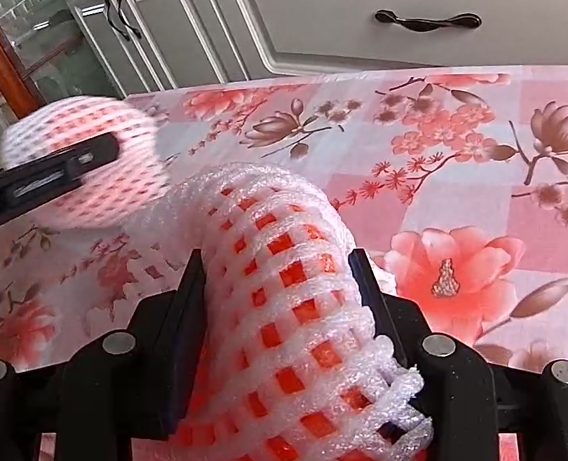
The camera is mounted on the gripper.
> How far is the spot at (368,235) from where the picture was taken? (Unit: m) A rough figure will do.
about 0.23 metres
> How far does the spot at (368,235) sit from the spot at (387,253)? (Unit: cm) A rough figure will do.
about 2 centimetres
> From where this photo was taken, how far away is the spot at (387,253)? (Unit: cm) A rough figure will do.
about 22 centimetres
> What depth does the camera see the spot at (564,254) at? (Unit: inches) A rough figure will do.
about 7 inches
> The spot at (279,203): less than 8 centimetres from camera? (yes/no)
no
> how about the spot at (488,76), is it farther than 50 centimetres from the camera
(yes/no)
no
